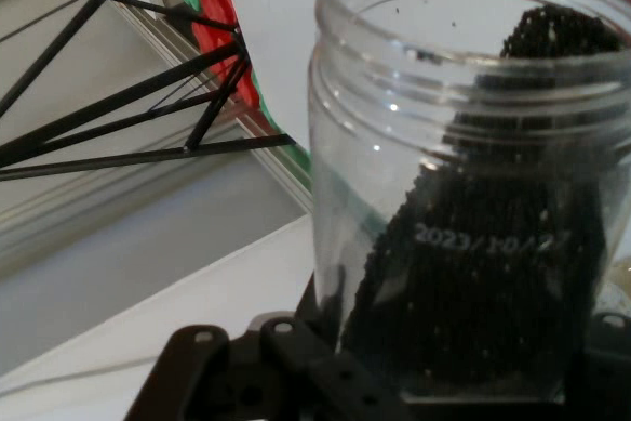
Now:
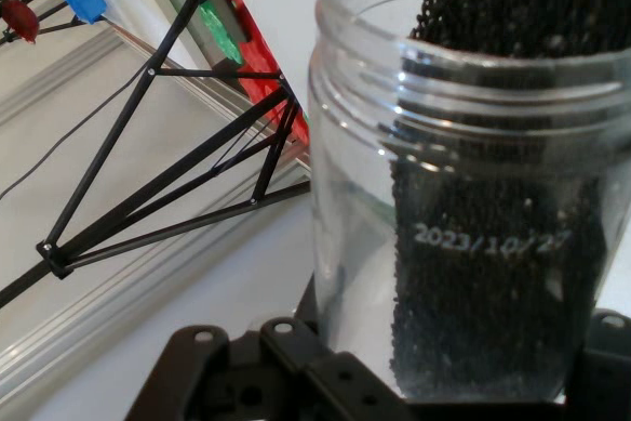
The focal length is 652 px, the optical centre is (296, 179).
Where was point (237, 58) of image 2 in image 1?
[194, 5]
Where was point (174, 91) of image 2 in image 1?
[120, 26]
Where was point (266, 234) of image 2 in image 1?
[192, 188]
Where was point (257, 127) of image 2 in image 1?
[201, 79]
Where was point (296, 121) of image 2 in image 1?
[243, 80]
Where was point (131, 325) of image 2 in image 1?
[35, 255]
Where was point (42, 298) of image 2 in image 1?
out of view
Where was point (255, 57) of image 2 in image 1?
[213, 6]
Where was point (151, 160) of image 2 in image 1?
[86, 94]
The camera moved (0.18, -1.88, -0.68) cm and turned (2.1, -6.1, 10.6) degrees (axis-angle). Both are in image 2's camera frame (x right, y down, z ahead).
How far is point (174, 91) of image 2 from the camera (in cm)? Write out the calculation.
Same point in image 1: (120, 26)
Lens distortion: small
Without the rotation = (120, 26) rotated by (-2.1, 6.1, -10.6) degrees = (171, 82)
Disparity in y = 82 - 91 = -9 px, too small to triangulate
Estimated depth: about 191.3 cm
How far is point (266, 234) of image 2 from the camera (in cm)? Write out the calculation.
Same point in image 1: (192, 188)
Lens distortion: small
Without the rotation = (192, 188) rotated by (-2.1, 6.1, -10.6) degrees = (267, 224)
Disparity in y = 224 - 234 = -10 px
Pixels from centre = 224 - 179 = 45 px
Depth = (focal length * move down - pixels from centre * move ahead) / disparity = (652 * (-1.88) - 45 * (-0.68)) / (-10) = (-1225.76 - (-30.6)) / (-10) = -1195.16 / (-10) = 119.5 cm
